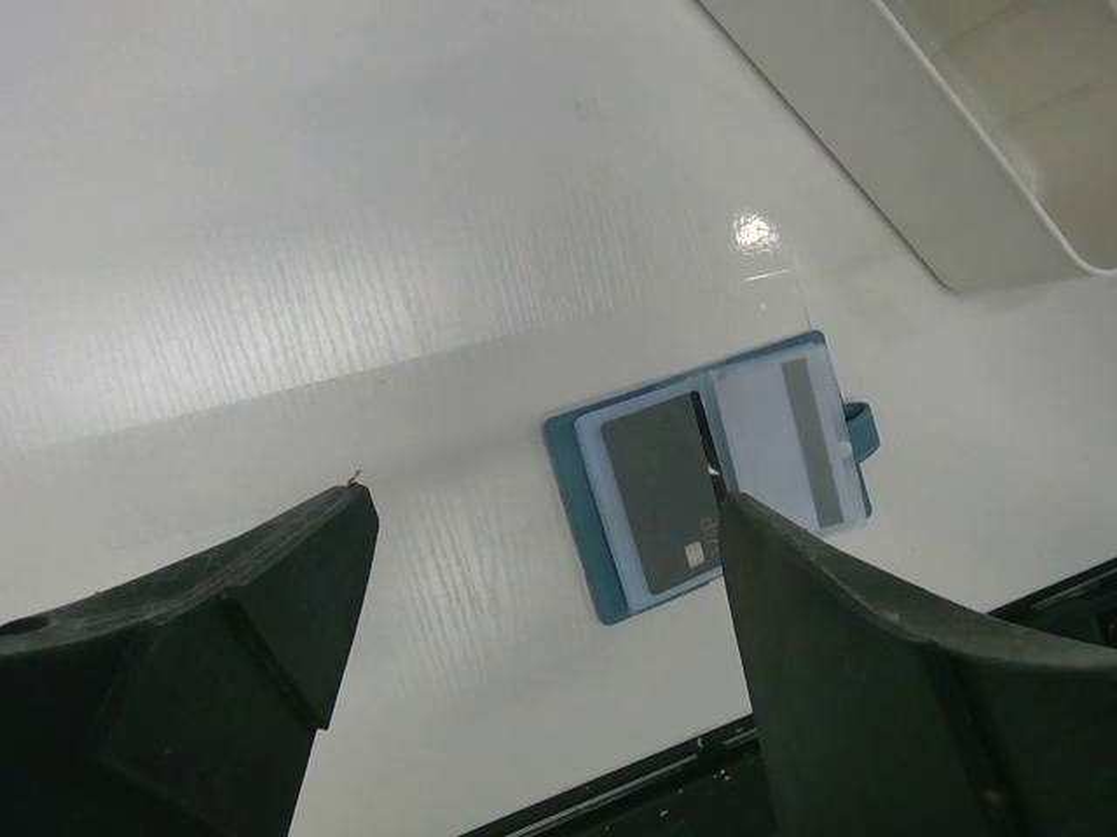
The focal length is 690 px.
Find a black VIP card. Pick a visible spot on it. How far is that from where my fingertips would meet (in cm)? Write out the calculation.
Where the fingertips would meet: pixel (545, 499), depth ≈ 15.0 cm
Black VIP card: pixel (660, 445), depth ≈ 32.4 cm
Forward = object depth − fingertip depth = 32.4 − 15.0 = 17.4 cm
Right of the fingertips ≈ 4.9 cm
Down from the fingertips ≈ -0.7 cm
Total distance = √(forward² + right² + down²) = √(17.4² + 4.9² + (-0.7)²) = 18.1 cm
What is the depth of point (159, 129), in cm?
27.4
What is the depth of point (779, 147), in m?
0.349
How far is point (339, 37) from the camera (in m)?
0.292
